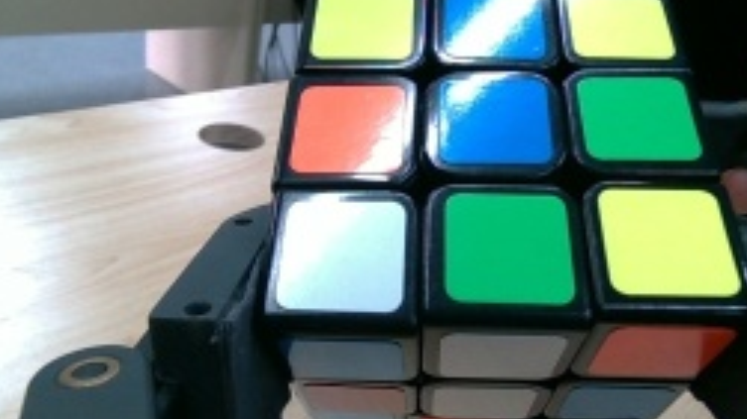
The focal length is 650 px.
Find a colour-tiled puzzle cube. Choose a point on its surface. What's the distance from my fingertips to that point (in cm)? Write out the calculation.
Where the fingertips would meet: pixel (471, 280), depth ≈ 11.4 cm
Colour-tiled puzzle cube: pixel (507, 295), depth ≈ 7.9 cm
Forward = object depth - fingertip depth = 7.9 - 11.4 = -3.5 cm
Right of the fingertips ≈ 0.2 cm
Down from the fingertips ≈ 0.0 cm
Distance = √(forward² + right² + down²) = √((-3.5)² + 0.2² + 0.0²) = 3.5 cm
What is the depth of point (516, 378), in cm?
9.2
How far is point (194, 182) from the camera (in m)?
0.422
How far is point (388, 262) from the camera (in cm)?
8.1
